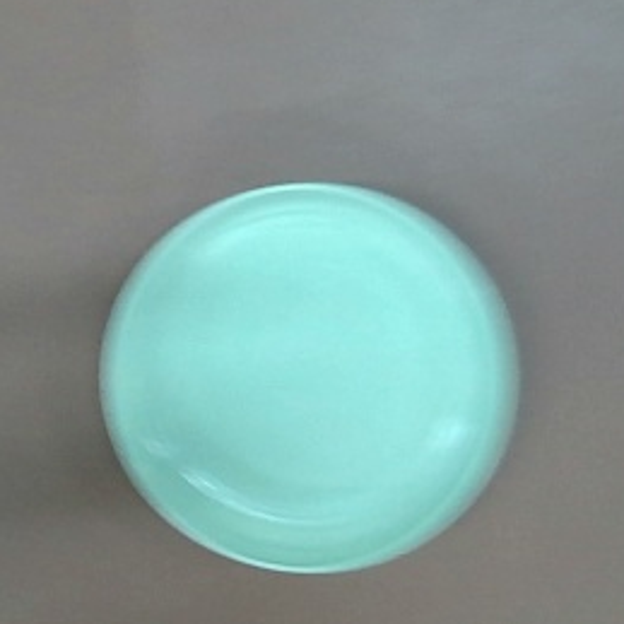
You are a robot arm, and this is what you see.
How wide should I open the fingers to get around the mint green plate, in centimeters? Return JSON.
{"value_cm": 20.4}
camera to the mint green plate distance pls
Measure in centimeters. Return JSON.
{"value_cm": 48.1}
